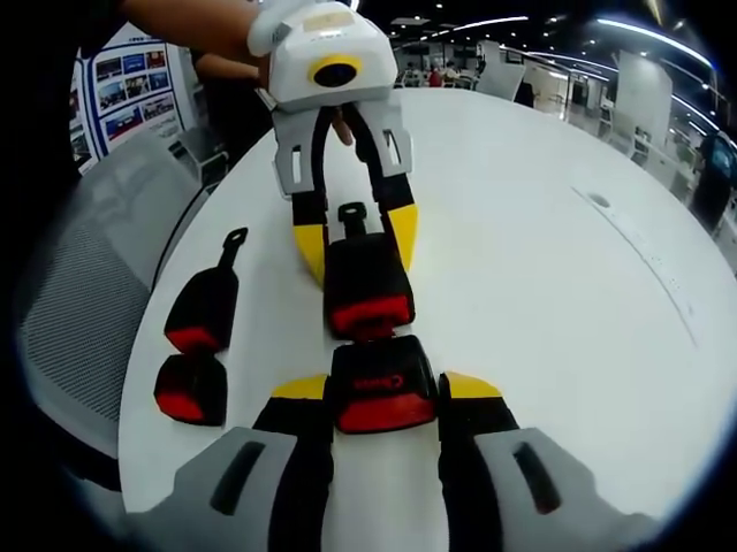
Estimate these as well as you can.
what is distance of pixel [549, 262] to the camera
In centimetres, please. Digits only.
17.2
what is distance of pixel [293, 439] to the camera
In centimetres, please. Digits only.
5.6
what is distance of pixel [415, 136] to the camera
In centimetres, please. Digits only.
43.4
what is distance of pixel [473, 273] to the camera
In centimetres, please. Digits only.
17.5
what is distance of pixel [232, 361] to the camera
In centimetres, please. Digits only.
14.1
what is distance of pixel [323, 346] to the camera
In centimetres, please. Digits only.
14.7
